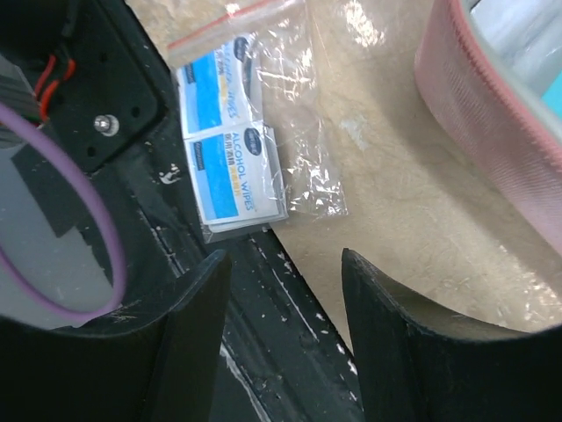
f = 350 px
Estimate, in the real 3D scene, the distance from the point at (407,101) to the point at (271,250).
Options: 11 centimetres | 5 centimetres
Answer: 11 centimetres
Of the point at (179,226) and the point at (407,101), which lies nearer to the camera?
Options: the point at (179,226) | the point at (407,101)
Answer: the point at (407,101)
Is the point at (450,130) at less than 40 centimetres from the camera?
Options: Yes | No
Answer: Yes
